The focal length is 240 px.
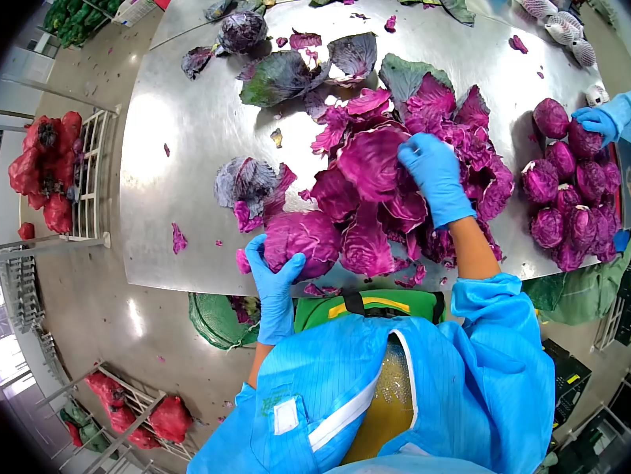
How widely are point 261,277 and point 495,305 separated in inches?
13.31

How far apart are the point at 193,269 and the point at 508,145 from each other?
77.7 centimetres

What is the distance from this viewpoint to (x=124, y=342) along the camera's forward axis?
1613 millimetres

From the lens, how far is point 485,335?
23.2cm

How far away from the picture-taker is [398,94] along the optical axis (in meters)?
0.395

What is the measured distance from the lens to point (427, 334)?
0.779ft

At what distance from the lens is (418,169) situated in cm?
30.7

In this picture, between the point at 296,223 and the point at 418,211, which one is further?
the point at 418,211

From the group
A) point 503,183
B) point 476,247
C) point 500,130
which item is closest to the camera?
point 476,247

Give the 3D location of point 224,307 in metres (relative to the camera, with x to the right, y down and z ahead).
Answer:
(-0.333, 0.256, 0.813)

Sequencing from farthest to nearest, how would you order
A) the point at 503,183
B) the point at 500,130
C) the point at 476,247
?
the point at 500,130 → the point at 503,183 → the point at 476,247

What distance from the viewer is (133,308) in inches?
58.70

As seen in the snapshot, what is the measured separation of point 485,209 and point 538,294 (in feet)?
2.821

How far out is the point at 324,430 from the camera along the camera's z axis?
0.144 m

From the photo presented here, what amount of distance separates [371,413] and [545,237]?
501 millimetres

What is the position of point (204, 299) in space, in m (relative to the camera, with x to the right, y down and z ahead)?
(-0.370, 0.206, 0.730)

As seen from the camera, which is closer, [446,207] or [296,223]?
[446,207]

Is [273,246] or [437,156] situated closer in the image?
[437,156]

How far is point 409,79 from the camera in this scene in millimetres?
389

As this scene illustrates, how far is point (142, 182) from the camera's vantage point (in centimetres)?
51.2

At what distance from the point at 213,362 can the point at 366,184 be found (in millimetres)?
1667

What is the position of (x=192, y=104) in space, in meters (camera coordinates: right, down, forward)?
(-0.307, -0.319, 0.474)

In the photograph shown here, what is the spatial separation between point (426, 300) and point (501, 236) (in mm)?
225
